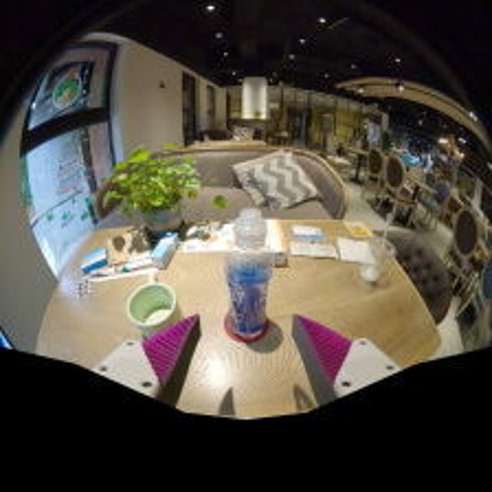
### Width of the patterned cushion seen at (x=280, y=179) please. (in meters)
0.435 meters

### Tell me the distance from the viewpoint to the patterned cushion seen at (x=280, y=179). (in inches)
49.2 inches

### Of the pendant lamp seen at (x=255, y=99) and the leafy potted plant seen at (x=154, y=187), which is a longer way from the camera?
the pendant lamp

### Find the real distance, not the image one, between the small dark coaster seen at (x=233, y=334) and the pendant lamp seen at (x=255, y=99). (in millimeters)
5320 millimeters

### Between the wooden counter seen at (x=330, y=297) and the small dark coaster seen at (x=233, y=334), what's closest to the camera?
the small dark coaster

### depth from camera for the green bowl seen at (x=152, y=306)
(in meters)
0.355 meters

